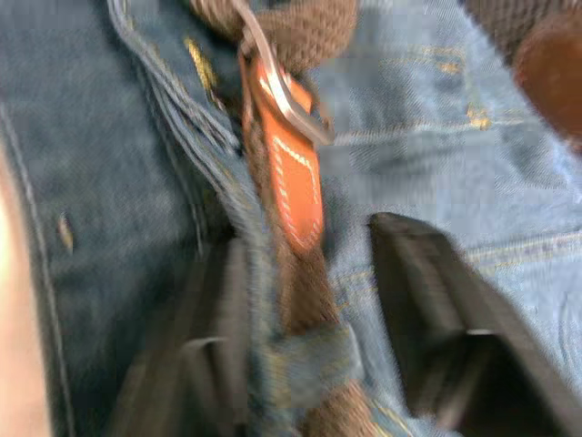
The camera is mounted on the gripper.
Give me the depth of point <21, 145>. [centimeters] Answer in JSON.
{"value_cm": 9}
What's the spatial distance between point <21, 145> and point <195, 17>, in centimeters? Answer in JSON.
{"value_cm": 6}
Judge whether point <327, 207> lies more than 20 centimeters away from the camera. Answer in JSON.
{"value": false}
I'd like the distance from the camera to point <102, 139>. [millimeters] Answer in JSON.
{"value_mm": 96}
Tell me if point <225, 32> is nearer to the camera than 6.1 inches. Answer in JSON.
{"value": true}
